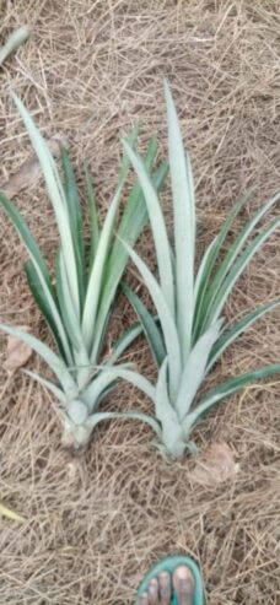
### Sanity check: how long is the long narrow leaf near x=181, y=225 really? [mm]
Around 422mm long.

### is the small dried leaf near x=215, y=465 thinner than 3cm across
No

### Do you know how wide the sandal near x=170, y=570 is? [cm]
9.5cm wide.

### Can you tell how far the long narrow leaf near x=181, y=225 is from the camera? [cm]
Roughly 160.9cm from the viewpoint.

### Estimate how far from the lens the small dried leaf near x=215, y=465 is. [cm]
The depth is 178.6cm.

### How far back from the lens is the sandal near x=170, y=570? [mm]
1758mm, roughly.

